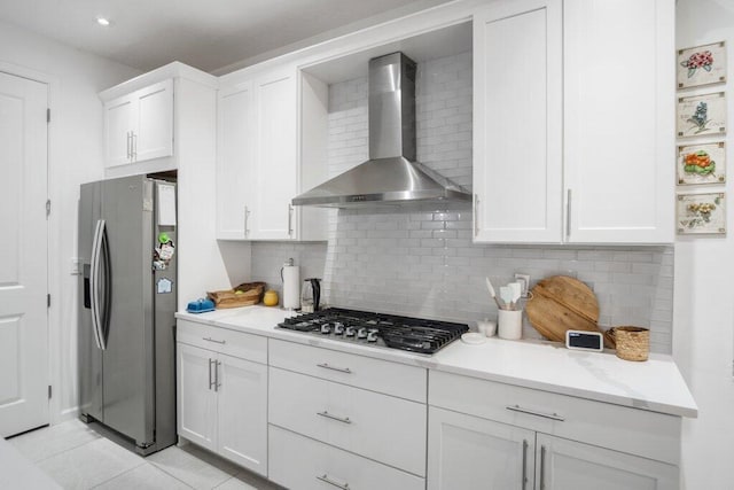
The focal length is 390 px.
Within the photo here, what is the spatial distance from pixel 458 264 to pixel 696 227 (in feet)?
3.70

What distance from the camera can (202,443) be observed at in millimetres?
2543

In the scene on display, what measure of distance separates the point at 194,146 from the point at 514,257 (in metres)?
2.31

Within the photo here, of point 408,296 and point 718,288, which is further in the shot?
point 408,296

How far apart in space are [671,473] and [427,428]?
0.86 meters

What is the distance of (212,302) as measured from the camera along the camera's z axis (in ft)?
9.30

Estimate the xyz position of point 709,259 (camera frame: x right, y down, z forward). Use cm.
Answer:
(154, 7, 175)

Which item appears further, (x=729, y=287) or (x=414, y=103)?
(x=414, y=103)

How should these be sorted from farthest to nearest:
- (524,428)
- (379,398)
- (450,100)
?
1. (450,100)
2. (379,398)
3. (524,428)

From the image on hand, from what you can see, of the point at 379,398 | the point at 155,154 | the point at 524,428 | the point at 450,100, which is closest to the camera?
the point at 524,428

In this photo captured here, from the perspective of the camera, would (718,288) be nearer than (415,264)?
Yes

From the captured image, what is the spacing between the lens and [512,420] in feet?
5.04

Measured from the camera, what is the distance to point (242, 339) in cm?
236

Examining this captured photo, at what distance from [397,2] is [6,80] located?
2.83 meters

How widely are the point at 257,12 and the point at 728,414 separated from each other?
343cm

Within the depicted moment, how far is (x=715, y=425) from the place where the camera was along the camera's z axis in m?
1.75

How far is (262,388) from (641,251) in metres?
2.12

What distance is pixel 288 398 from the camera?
7.06 feet

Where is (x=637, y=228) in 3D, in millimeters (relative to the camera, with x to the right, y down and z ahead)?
(1120, -67, 1621)

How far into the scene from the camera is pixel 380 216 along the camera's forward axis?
264 centimetres

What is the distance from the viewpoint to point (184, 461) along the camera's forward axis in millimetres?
2555

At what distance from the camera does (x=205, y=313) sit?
8.85ft

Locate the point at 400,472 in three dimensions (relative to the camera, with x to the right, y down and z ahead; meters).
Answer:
(0.15, 1.03, 1.78)
